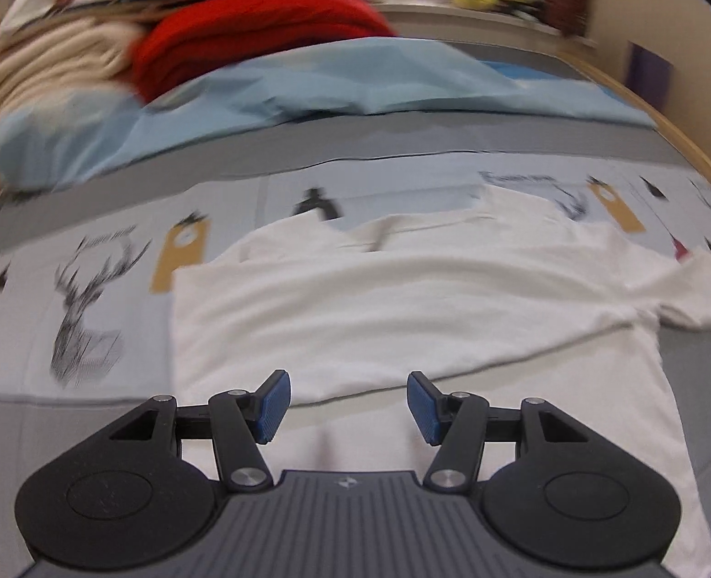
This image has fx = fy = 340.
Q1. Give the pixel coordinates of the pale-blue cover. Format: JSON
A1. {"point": [314, 95]}

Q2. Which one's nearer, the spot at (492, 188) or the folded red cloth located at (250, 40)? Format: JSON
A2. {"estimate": "spot at (492, 188)"}

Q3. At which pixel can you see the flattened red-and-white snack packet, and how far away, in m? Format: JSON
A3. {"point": null, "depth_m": null}

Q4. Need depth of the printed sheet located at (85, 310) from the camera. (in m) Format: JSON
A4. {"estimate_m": 0.326}

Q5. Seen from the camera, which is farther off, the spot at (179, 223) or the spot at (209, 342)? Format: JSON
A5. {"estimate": "spot at (179, 223)"}

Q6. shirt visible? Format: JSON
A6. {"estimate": true}

